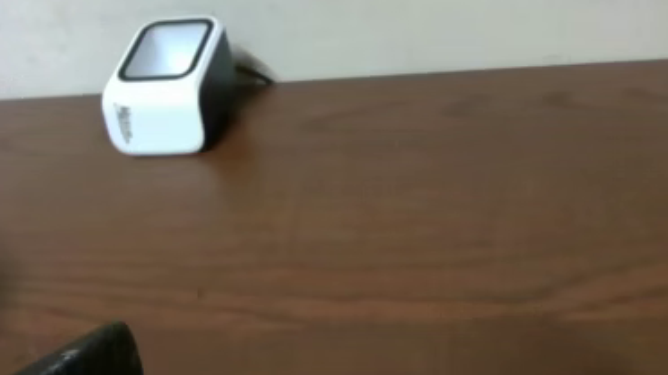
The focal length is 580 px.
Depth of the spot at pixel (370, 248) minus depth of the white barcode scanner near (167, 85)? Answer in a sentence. Depth difference is -11.9 cm.
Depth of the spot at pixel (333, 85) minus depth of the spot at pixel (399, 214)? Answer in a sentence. Depth difference is 20.7 cm.
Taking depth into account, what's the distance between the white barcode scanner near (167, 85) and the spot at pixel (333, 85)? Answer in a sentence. It comes to 17.5 cm.
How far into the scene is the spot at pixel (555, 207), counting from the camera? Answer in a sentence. It's 37.3 cm away.
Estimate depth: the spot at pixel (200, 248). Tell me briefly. Looks like 40.8 cm.
